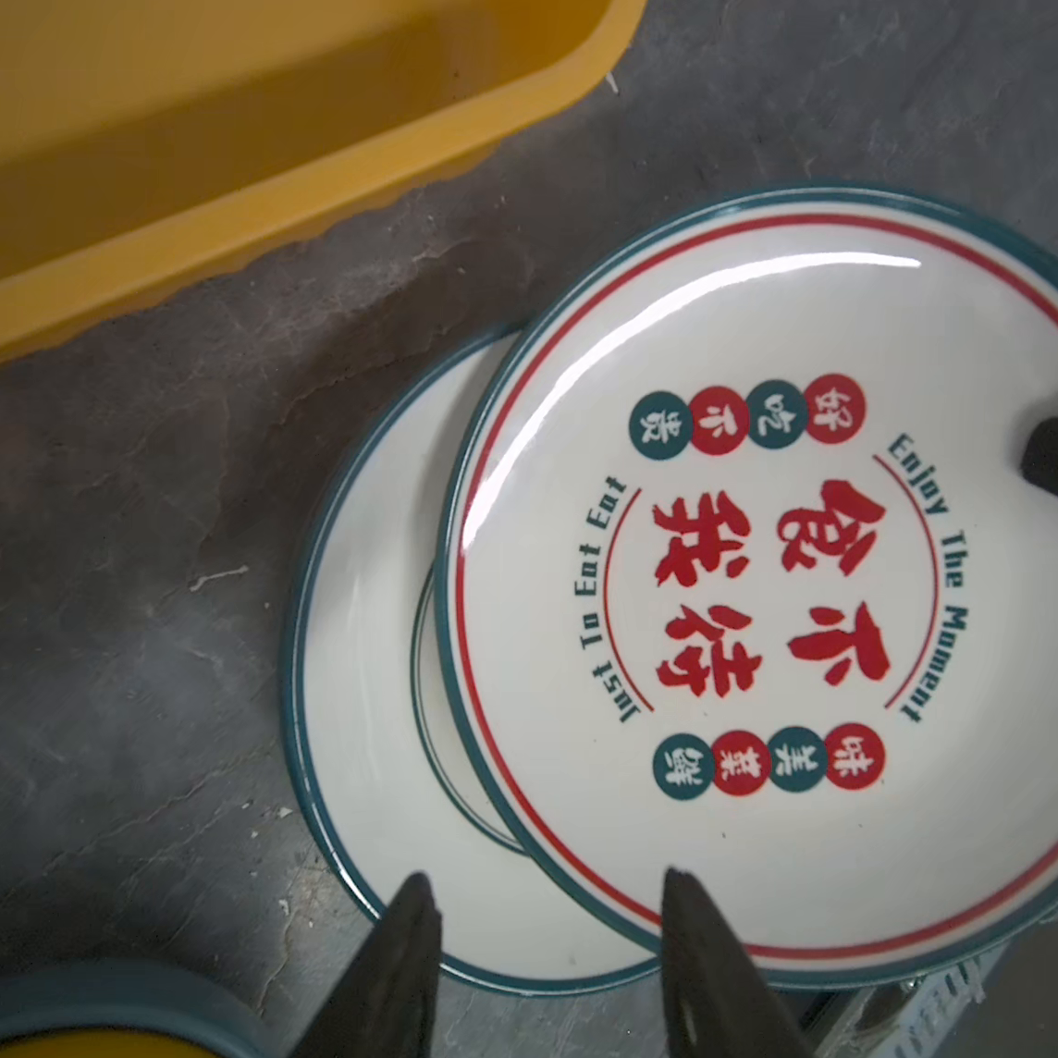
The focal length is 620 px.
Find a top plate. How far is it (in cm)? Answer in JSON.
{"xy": [815, 671], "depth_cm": 18.2}
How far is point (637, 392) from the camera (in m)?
0.17
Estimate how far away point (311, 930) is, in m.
0.19
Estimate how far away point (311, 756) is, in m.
0.16
